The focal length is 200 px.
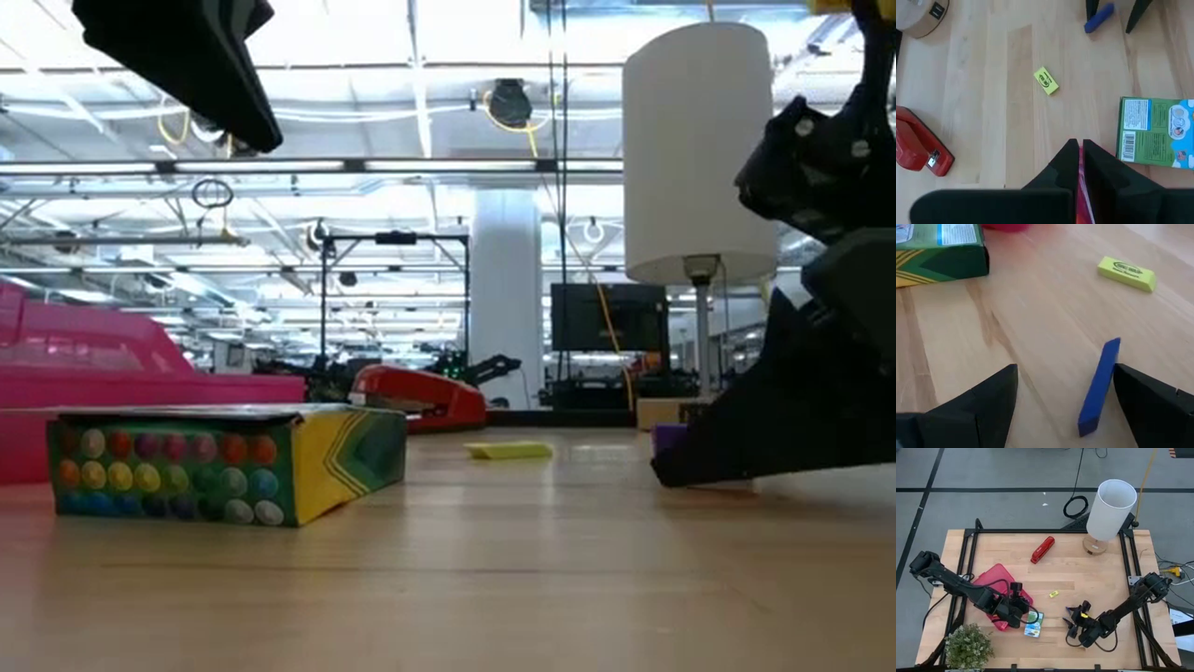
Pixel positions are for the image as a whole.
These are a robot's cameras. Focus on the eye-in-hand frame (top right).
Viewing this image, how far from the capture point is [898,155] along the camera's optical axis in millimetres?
306

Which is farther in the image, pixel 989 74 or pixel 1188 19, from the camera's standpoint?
pixel 989 74

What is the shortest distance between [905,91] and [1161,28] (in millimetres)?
490

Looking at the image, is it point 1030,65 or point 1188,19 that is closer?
point 1188,19

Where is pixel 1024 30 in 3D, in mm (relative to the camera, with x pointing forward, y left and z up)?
(343, 34, 136)

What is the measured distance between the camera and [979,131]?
33.3 cm

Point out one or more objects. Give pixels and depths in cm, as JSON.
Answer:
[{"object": "red stapler", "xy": [913, 138], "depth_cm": 33.5}]

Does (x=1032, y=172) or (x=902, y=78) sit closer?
(x=1032, y=172)

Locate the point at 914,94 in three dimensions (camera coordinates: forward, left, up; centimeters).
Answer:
(43.0, 26.3, 3.6)

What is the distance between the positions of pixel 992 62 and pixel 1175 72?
0.281 meters

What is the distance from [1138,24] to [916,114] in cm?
42.2

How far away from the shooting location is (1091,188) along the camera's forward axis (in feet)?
0.276

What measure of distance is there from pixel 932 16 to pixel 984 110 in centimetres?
25.7

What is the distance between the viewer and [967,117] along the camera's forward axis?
0.351 m

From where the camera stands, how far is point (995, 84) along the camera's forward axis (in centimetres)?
34.2

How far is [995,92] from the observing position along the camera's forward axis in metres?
0.339

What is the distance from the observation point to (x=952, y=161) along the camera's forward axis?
339mm

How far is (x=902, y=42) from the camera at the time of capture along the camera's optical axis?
0.495 metres
